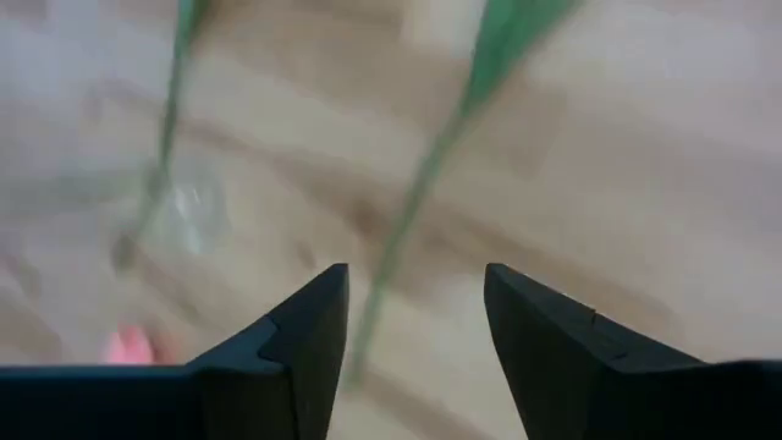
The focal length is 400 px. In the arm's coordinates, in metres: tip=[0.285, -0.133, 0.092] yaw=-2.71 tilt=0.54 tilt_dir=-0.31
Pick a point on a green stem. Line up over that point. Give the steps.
Green stem: pixel (416, 209)
Spot straight below the gripper: (491, 252)
Error right in the image ≈ -0.041 m
Error up in the image ≈ 0.022 m
Image right, in the arm's axes = (cos(yaw), sin(yaw)) = (cos(-2.71), sin(-2.71)) = (-0.908, -0.418)
Image up, in the arm's axes = (-sin(yaw), cos(yaw)) = (0.418, -0.908)
Move = error right × image right + error up × image up = -0.041 × (-0.908, -0.418) + 0.022 × (0.418, -0.908) = (0.046, -0.003) m
New position = tip + move = (0.285, -0.133) + (0.046, -0.003) = (0.331, -0.136) m
Length of the move = √(0.046² + (-0.003)²) = 0.046 m
Lined up before the move (within 0.02 m)? 0.046 ≥ 0.02, so no
